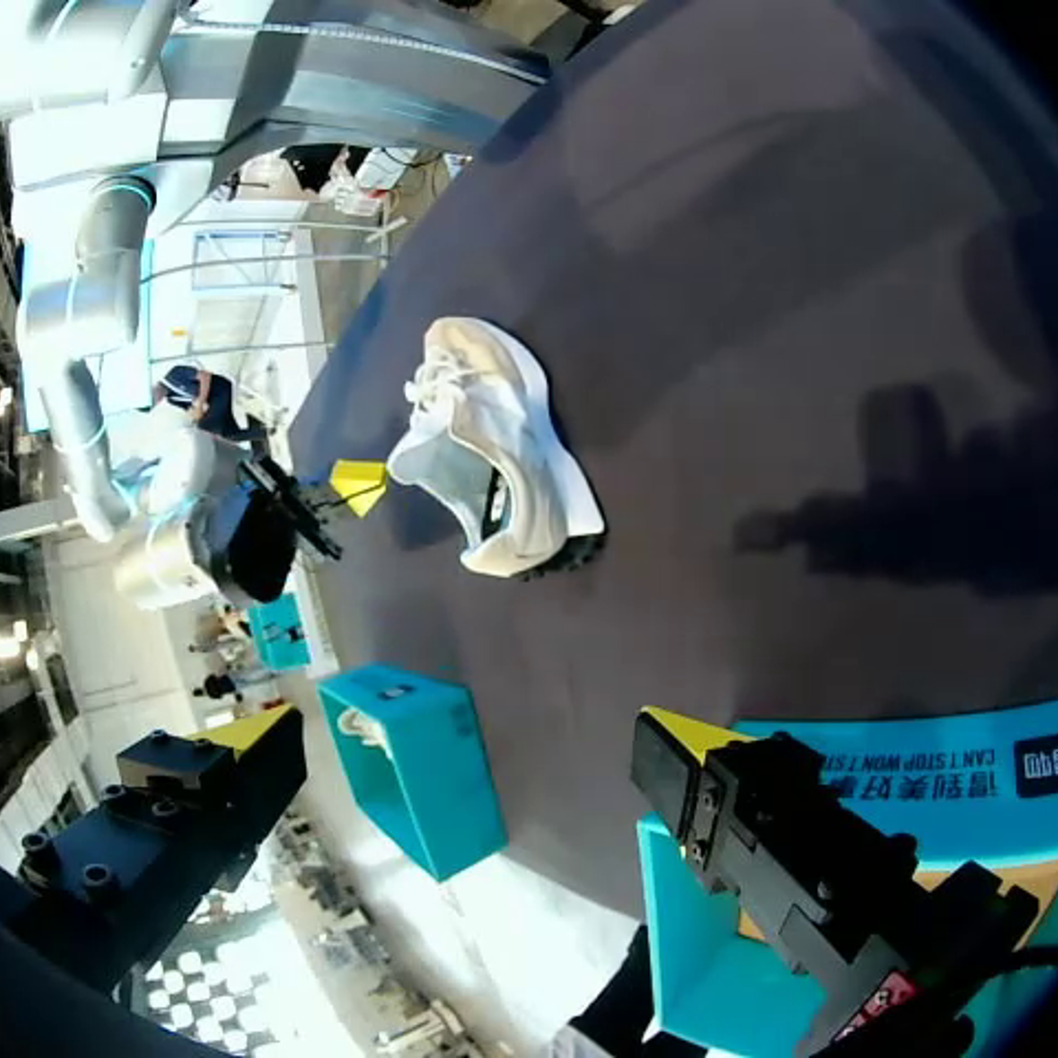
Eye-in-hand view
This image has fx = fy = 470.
Prompt: Can I get the width of the shoe? [cm] Use a full sentence.
Response: The shoe is approximately 14.6 cm in width.

